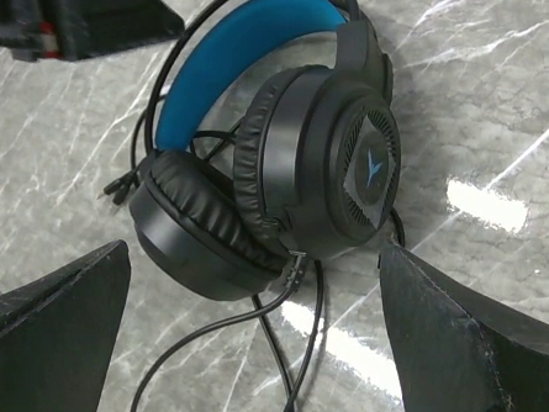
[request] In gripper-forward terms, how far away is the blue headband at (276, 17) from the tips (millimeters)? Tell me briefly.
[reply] The gripper's remaining advance to be level with the blue headband at (276, 17) is 226 mm.
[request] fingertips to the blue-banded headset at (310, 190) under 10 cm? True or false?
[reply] True
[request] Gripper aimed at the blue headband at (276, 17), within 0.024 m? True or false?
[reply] False
